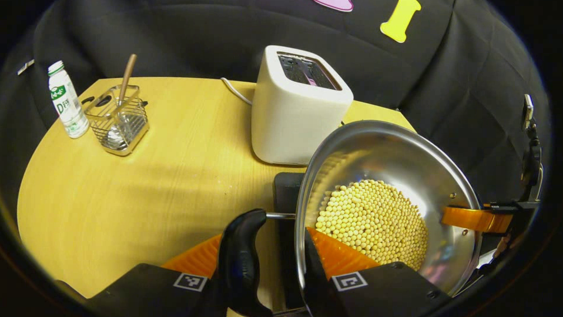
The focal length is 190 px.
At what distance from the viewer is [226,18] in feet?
1.294

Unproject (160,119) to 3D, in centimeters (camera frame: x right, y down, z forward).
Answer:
(-25.2, -8.9, 33.1)

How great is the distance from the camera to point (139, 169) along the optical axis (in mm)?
248

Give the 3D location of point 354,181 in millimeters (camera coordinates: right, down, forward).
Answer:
(89, 33, 218)

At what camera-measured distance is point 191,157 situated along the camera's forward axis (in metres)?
0.295

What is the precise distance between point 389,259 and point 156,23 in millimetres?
785

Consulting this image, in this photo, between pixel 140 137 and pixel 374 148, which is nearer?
pixel 374 148

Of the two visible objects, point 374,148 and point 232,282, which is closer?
point 232,282

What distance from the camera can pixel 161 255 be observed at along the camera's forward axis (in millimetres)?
177

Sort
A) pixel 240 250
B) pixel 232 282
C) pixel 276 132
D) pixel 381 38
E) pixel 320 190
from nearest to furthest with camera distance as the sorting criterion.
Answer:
pixel 232 282
pixel 240 250
pixel 320 190
pixel 276 132
pixel 381 38

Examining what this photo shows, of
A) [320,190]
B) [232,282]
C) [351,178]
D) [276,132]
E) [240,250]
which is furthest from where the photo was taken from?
[276,132]

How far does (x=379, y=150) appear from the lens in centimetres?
21.4

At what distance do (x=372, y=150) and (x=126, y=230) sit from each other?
0.349 meters

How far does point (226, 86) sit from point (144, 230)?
43.9 cm

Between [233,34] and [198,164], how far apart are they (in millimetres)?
464

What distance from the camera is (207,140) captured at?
330 millimetres

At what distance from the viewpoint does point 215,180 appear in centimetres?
28.1

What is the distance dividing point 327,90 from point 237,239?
0.704ft

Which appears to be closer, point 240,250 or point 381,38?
point 240,250

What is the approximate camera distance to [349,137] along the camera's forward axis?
0.600 ft

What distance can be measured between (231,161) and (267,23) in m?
0.483

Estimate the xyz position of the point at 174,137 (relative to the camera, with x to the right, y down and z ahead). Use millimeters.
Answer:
(-198, -42, 313)

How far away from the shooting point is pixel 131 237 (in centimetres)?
17.5
